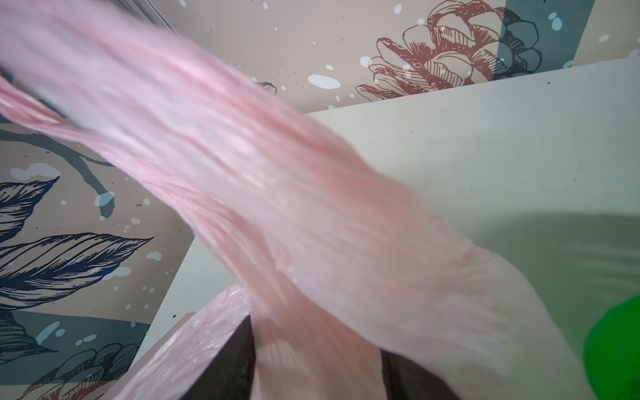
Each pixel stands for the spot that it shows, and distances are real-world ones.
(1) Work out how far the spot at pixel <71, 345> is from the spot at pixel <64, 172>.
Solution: 25.5 centimetres.
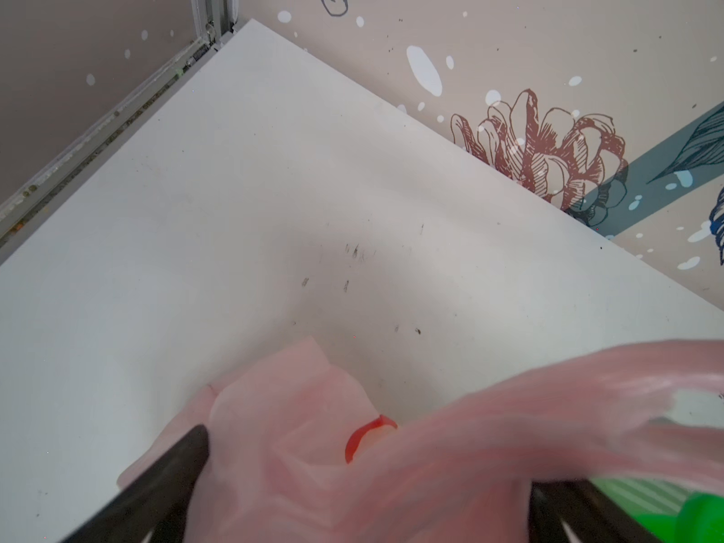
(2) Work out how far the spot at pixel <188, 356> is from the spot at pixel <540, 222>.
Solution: 44.5 centimetres.
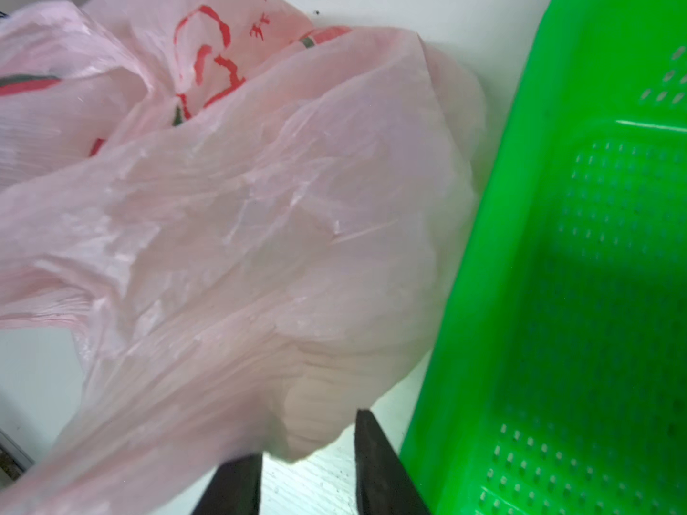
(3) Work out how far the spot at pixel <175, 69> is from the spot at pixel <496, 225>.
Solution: 16.6 centimetres.
